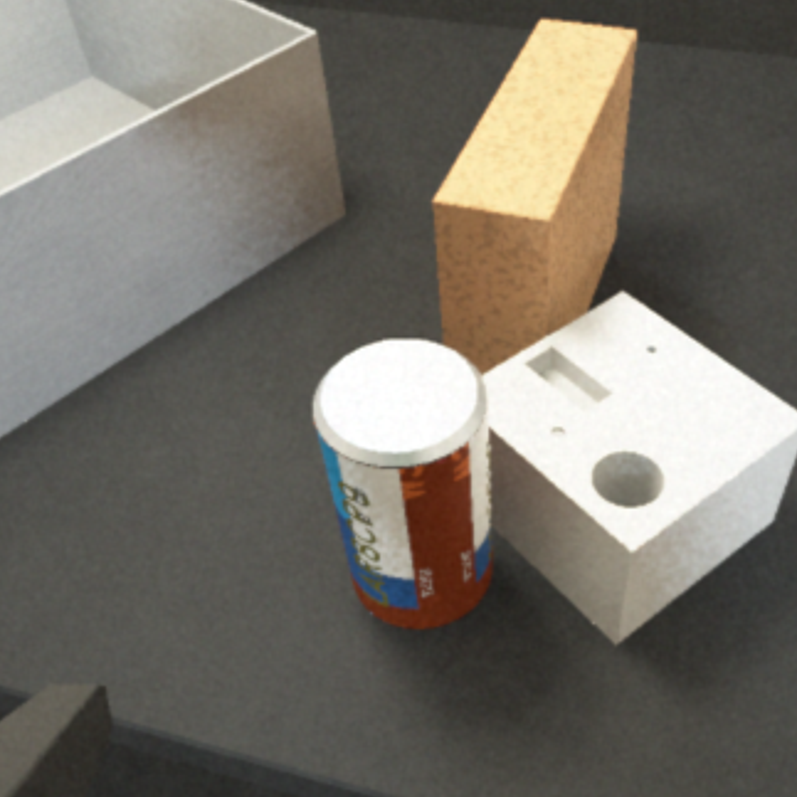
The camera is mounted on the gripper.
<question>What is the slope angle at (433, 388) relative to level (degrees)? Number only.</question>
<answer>0</answer>
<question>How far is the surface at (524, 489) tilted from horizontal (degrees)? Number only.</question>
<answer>90</answer>
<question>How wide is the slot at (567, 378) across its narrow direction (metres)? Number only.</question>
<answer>0.02</answer>
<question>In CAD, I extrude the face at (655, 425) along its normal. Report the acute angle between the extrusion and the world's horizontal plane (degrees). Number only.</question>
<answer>90</answer>
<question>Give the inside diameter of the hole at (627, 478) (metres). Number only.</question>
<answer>0.03</answer>
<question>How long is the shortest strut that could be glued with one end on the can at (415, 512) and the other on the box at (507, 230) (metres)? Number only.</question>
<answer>0.07</answer>
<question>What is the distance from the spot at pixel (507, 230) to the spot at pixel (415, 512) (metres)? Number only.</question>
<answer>0.14</answer>
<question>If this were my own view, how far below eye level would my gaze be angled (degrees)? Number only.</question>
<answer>45</answer>
